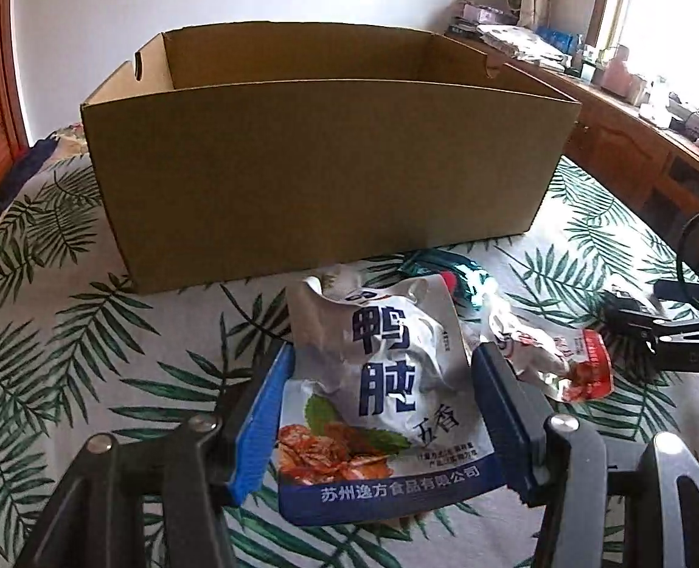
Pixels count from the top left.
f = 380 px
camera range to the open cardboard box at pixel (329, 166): 185mm
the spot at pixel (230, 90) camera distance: 139mm
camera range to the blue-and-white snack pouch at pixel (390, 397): 105mm
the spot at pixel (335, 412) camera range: 107mm
